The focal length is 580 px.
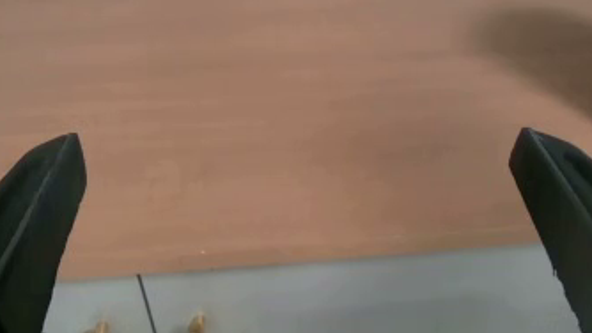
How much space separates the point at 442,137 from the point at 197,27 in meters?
0.325

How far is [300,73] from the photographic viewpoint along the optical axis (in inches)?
23.27

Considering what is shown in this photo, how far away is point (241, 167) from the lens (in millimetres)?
475

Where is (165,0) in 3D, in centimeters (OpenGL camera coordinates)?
(-16.7, 21.3, -73.5)

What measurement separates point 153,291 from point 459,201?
23.8cm

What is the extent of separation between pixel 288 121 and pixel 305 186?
9.1 centimetres

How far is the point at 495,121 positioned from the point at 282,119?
0.189 metres

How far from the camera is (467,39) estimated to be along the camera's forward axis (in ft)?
2.127

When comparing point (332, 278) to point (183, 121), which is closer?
point (332, 278)

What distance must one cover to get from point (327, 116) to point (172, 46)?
0.702 feet

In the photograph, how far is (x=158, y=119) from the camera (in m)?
0.528

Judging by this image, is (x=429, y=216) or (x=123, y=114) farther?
(x=123, y=114)

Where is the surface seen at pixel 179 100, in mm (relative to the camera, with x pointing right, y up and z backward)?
(-112, 64, -554)

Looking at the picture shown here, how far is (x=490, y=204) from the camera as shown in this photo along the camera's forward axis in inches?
17.45

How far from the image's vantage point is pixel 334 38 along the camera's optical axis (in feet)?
2.131

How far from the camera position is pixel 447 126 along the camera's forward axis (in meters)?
0.520

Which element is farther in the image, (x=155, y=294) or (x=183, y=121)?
(x=183, y=121)

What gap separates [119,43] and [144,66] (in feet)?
0.213

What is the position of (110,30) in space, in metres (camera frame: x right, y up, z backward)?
(-0.218, 0.160, -0.670)

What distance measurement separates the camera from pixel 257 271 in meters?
0.407

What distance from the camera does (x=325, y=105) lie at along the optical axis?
0.545 m
